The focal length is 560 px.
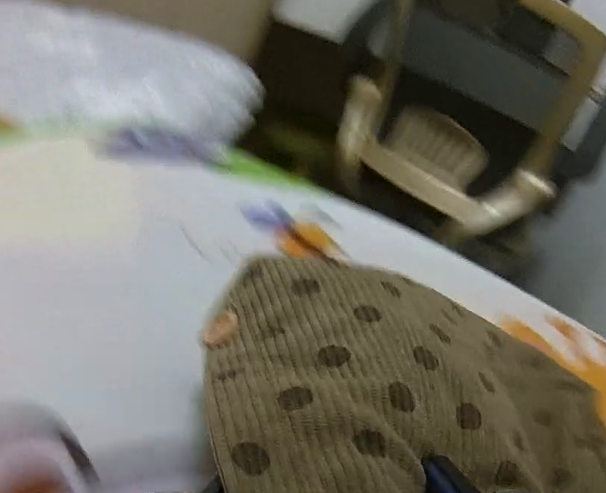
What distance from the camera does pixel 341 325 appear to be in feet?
0.580

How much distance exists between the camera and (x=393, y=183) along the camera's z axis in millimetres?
1184

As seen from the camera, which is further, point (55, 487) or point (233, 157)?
point (233, 157)

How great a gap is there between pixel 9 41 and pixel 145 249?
0.633 meters

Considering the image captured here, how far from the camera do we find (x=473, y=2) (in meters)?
1.054

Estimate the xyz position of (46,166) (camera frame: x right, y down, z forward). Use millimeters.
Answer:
(-177, -60, 360)

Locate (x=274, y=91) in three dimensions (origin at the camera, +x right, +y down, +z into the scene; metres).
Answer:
(-0.078, -0.418, 1.479)

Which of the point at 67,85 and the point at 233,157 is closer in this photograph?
the point at 233,157

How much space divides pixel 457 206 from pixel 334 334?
990 mm

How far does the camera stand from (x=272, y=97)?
149.2 centimetres

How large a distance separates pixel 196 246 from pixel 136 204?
0.181 feet

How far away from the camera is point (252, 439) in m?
0.138

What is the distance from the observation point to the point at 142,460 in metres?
0.189

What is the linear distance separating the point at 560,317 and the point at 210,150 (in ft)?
1.094

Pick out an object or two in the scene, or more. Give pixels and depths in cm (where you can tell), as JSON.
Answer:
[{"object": "round button", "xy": [221, 327]}, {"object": "cartoon play mat", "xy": [35, 318], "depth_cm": 23.3}]

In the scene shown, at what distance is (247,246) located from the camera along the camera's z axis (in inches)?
13.74

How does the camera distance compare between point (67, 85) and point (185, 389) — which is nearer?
point (185, 389)

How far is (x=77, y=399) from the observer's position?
203mm
